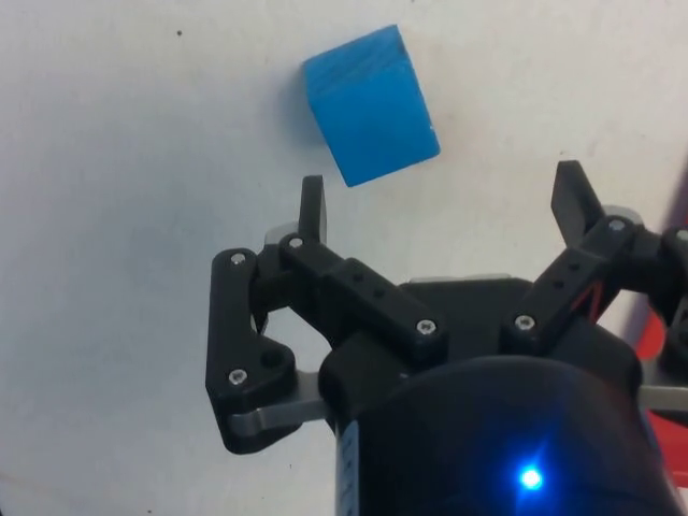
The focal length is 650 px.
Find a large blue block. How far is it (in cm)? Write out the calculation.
Position in the image: (367, 102)
Edge pixels: (345, 44), (393, 170)
Span in pixels = sqrt((393 - 345)^2 + (170 - 44)^2) = 135 px
Actual span: about 6.7 cm
Distance from the camera = focal length * actual span / span in pixels = 650 * 6.7 / 135 = 32.3 cm
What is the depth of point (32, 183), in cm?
36.6
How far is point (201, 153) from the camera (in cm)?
36.0
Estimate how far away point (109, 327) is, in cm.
43.3
